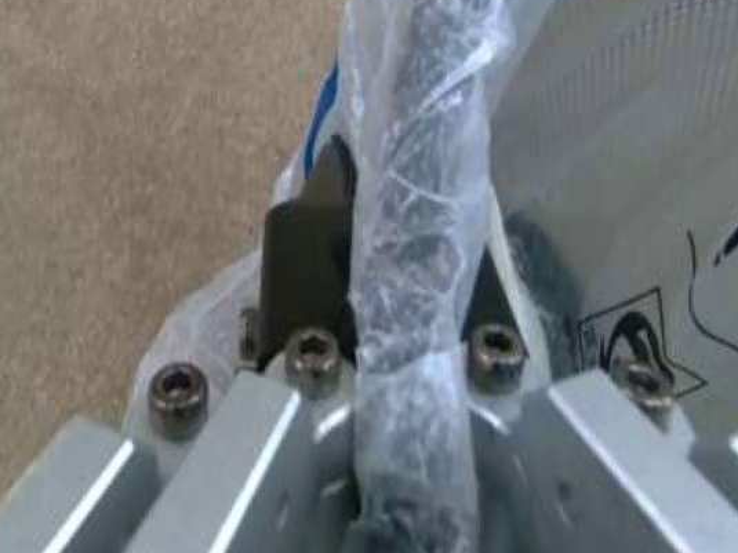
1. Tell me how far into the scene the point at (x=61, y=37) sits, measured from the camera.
about 365 millimeters
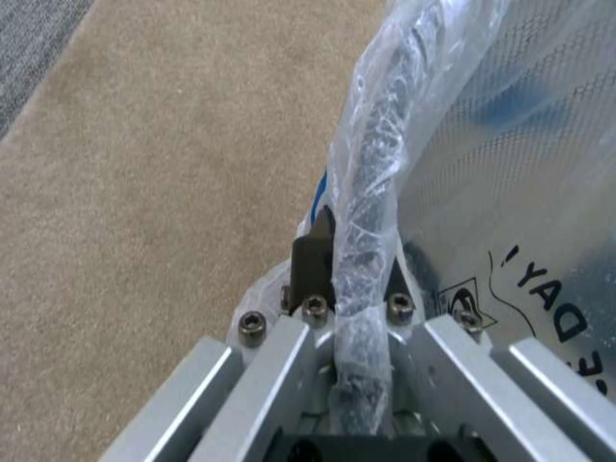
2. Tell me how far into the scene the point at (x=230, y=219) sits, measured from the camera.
about 378 millimeters
